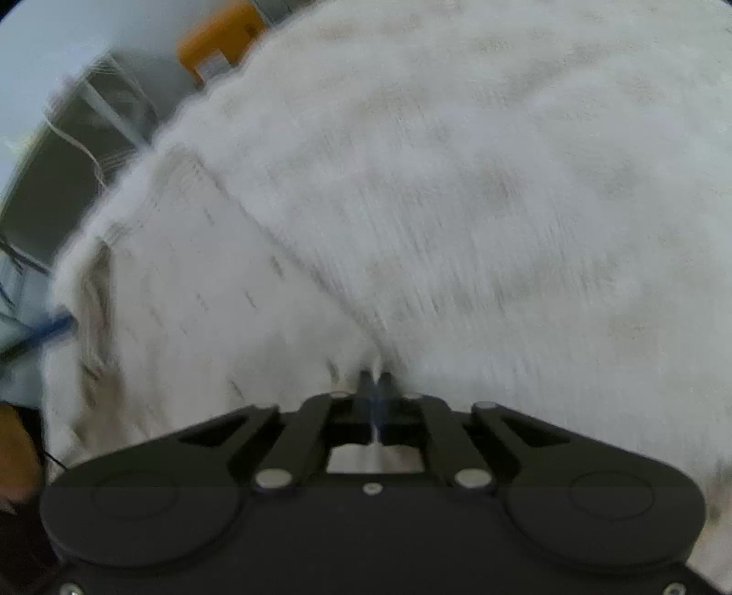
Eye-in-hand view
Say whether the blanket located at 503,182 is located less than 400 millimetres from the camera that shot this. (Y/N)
Y.

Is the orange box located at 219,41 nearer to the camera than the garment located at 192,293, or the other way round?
The garment.

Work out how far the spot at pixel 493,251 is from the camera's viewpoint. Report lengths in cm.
About 18.8 centimetres.

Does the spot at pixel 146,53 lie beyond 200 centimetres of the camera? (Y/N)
N.

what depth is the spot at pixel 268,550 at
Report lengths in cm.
About 4.0 centimetres.

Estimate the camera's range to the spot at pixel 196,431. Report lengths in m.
About 0.072 metres.

